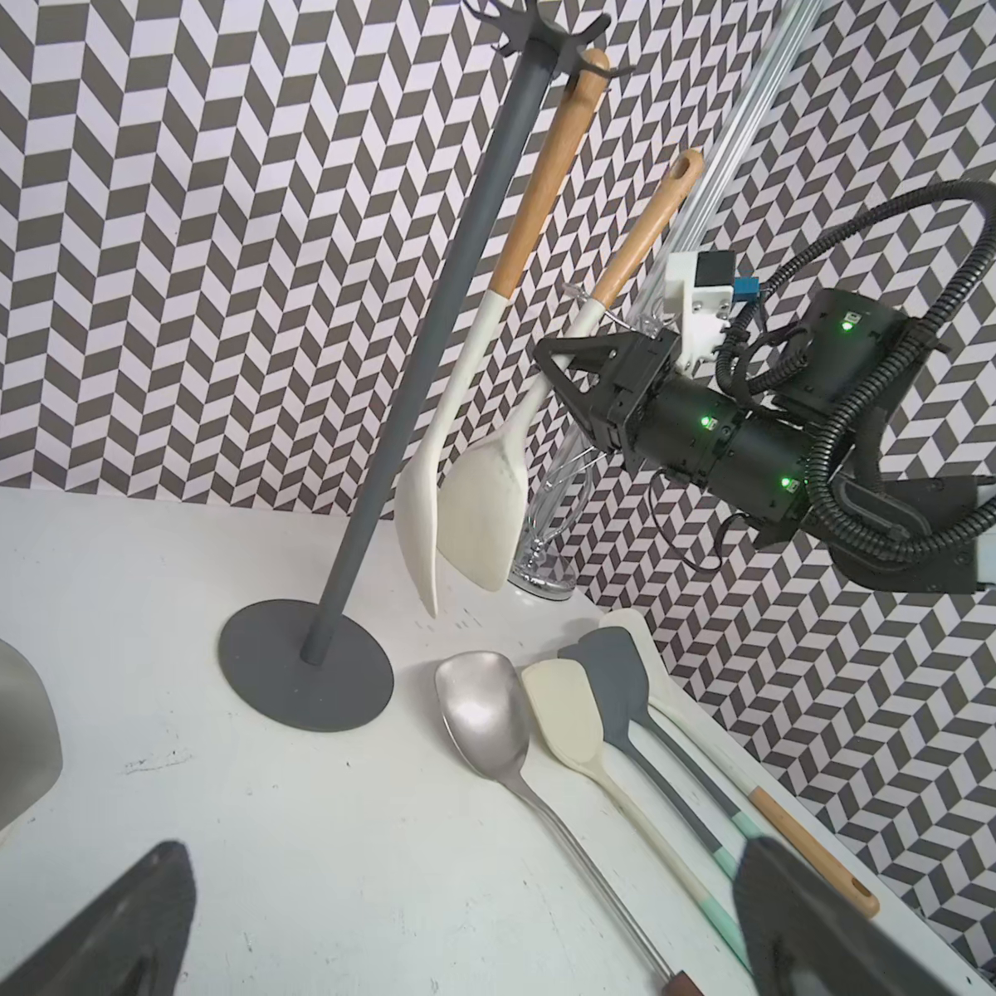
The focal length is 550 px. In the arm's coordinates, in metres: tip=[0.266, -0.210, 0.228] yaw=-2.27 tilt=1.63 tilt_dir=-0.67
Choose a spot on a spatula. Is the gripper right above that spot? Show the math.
Spatula: pixel (569, 126)
Spot straight below the gripper: below the image
Error right in the image: about 0.004 m
Error up in the image: about 0.306 m
Image right, in the arm's axes = (cos(yaw), sin(yaw)) = (cos(-2.27), sin(-2.27)) = (-0.644, -0.765)
Image up, in the arm's axes = (-sin(yaw), cos(yaw)) = (0.765, -0.644)
Move = error right * image right + error up * image up = 0.004 * (-0.644, -0.765) + 0.306 * (0.765, -0.644) = (0.232, -0.200) m
New position = tip + move = (0.266, -0.210) + (0.232, -0.200) = (0.498, -0.410) m
Distance to move = sqrt(0.232^2 + (-0.200)^2) = 0.306 m
Lined up (within 0.02 m)? 0.306 >= 0.02, so no
